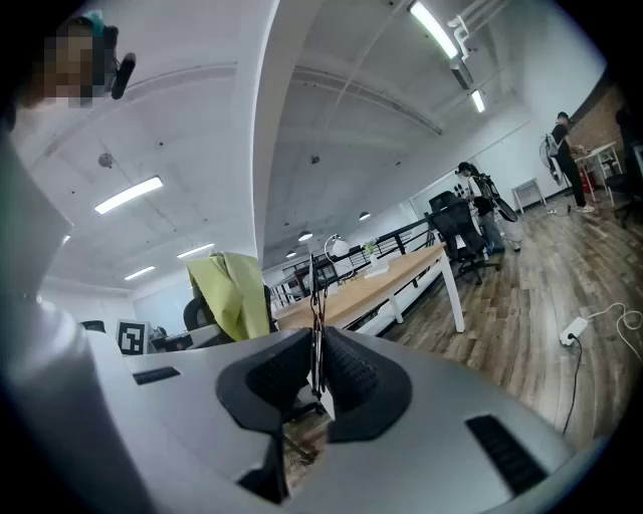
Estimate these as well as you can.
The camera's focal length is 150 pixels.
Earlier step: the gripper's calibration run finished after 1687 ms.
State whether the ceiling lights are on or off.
The ceiling lights are on.
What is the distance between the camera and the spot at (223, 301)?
~0.44 m
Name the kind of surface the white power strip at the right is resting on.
Wood-look floor
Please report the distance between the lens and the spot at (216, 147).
~1.92 m
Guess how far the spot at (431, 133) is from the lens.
~3.29 m
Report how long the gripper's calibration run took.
The calibration run took 1687 ms.
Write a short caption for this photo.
Gripper's view of an open office
